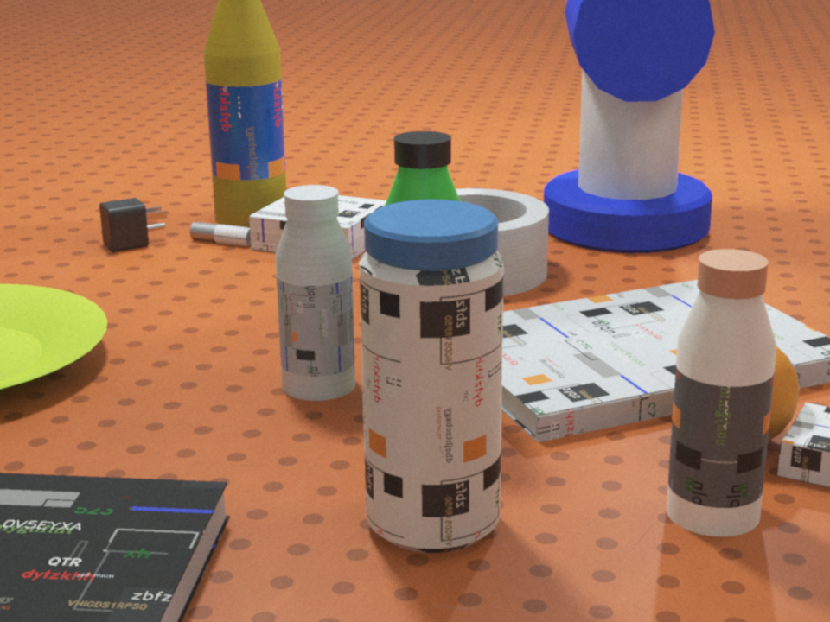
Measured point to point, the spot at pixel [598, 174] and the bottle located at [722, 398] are 0.445 m apart.
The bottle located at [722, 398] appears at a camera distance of 0.583 m.
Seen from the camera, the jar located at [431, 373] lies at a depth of 0.558 m.
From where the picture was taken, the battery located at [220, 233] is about 1.014 m away.
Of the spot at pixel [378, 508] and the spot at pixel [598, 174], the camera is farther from the spot at pixel [598, 174].
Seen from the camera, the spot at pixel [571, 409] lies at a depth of 0.702 m.
